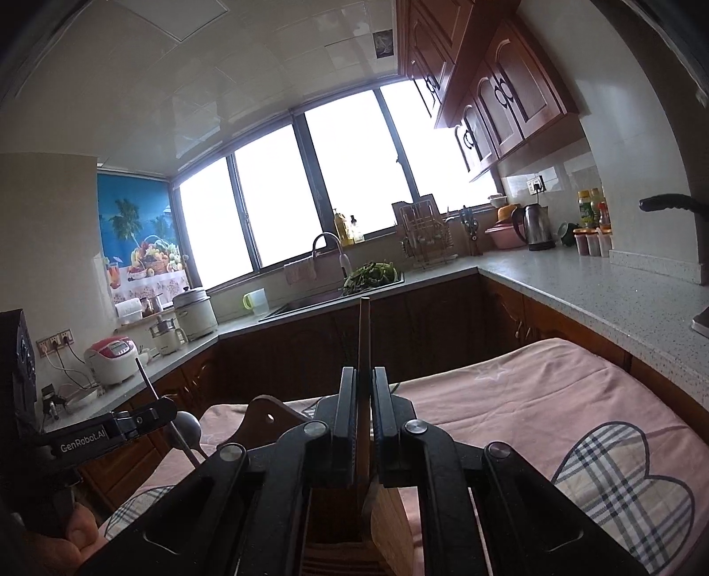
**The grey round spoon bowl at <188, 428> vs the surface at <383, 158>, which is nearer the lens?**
The grey round spoon bowl at <188, 428>

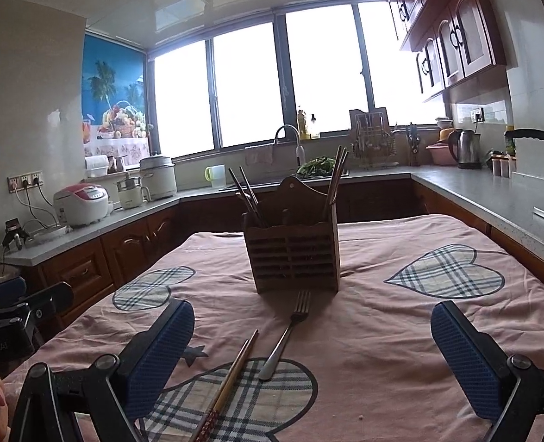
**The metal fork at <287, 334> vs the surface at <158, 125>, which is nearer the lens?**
The metal fork at <287, 334>

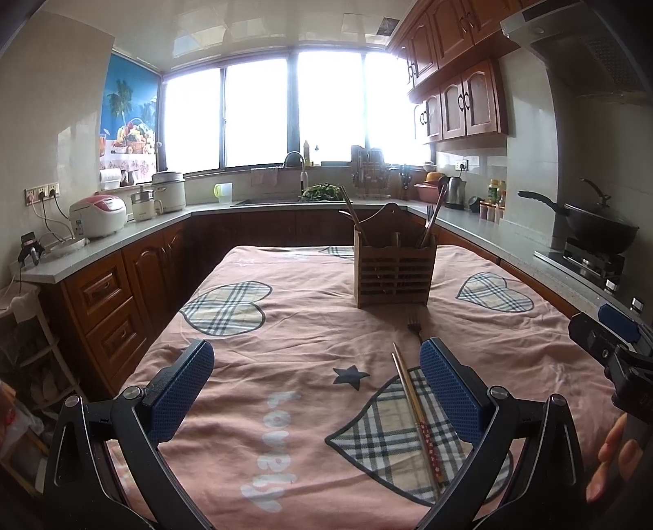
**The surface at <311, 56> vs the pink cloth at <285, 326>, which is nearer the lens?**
The pink cloth at <285, 326>

